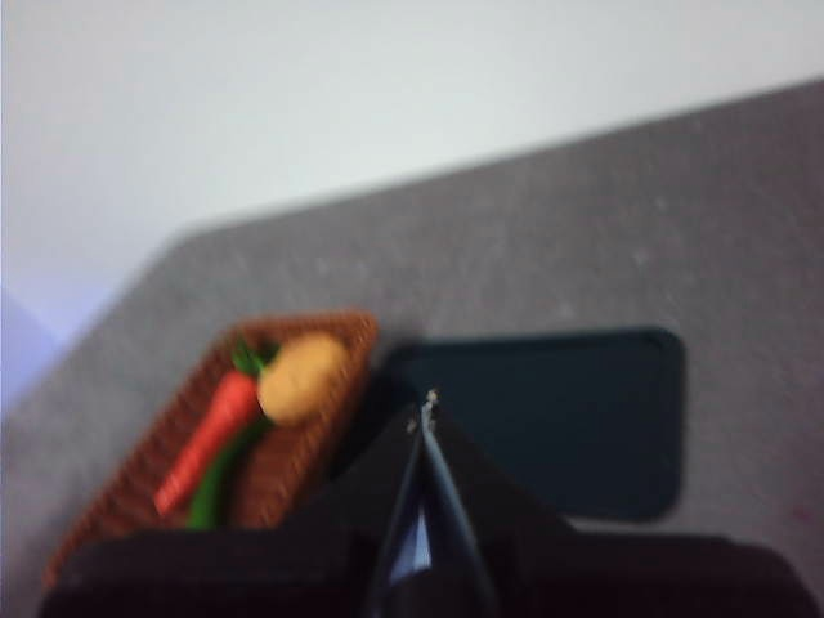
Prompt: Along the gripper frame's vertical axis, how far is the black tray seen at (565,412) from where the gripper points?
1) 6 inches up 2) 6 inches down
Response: 2

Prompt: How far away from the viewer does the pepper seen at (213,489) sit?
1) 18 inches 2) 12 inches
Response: 1

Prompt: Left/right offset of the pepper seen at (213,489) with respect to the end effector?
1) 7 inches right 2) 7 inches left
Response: 2

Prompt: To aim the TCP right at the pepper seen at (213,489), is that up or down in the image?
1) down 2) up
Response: 1

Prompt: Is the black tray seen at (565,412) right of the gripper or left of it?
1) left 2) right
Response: 2

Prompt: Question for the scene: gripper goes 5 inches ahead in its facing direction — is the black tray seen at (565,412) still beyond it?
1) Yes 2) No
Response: 1

